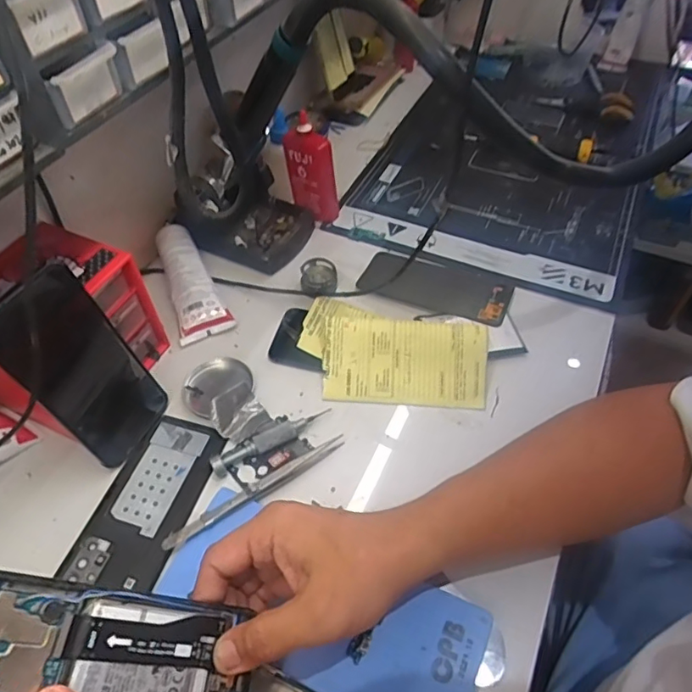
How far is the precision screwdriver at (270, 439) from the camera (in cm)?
45.3
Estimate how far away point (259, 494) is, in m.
0.413
